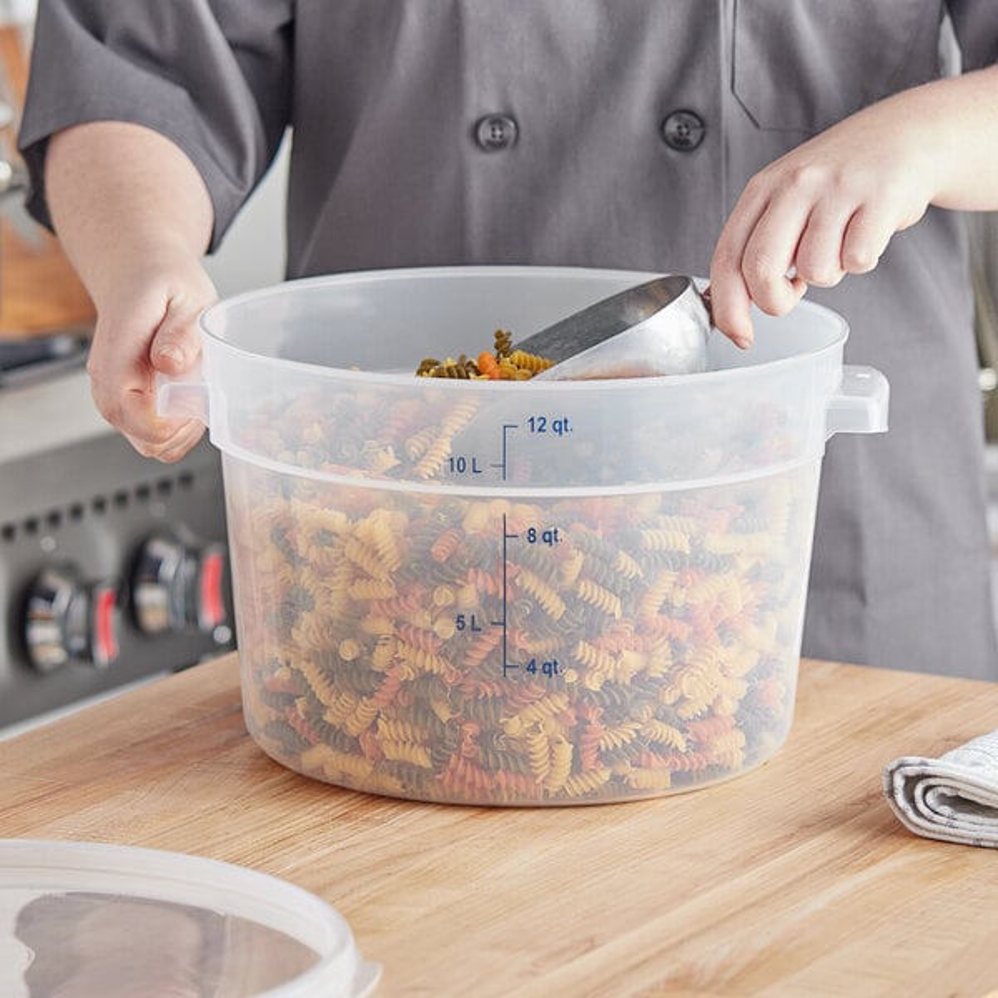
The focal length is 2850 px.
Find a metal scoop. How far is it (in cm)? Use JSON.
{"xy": [629, 335], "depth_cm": 143.7}
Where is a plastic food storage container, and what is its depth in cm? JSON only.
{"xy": [514, 536], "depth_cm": 138.0}
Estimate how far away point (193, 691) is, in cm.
160.5
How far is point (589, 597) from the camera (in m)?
1.385
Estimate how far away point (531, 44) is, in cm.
171.9
